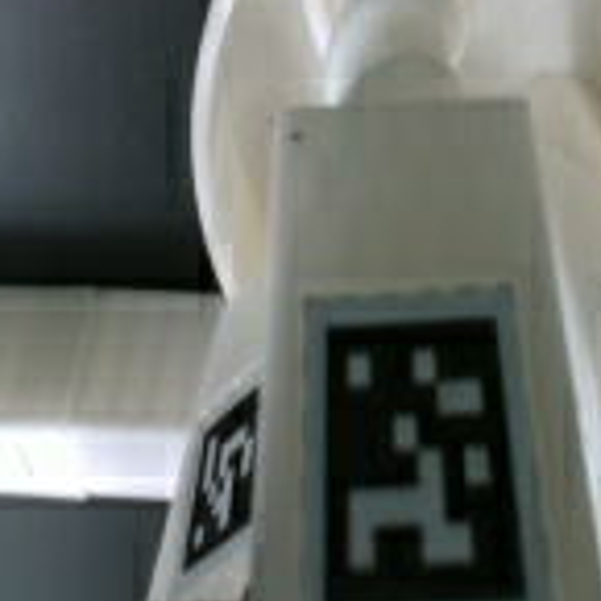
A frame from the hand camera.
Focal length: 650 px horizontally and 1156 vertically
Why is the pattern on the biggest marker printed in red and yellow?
It's actually black and white.
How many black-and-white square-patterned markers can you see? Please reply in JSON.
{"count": 2}
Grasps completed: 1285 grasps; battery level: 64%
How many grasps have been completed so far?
So far, 1285 grasps have been completed.
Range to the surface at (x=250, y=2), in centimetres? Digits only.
14.7
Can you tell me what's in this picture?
A blurry close-up shows pale, light-coloured parts with black-and-white patterned markers stuck on them, with dark grey areas and a pale horizontal band to the left.
